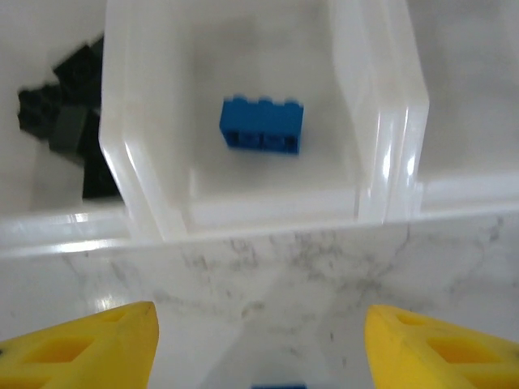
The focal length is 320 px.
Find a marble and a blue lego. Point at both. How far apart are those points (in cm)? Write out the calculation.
Marble: at (263, 309), depth ≈ 19.1 cm
Blue lego: at (263, 126), depth ≈ 18.2 cm
Gap across the image ≈ 10.8 cm
Depth gap = 19.1 - 18.2 = 0.9 cm
Distance = √(gap across the image² + depth gap²) = √(10.8² + 0.9²) = 10.8 cm
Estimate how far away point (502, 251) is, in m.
0.18
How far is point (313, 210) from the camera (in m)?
0.16
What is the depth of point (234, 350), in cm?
18.7
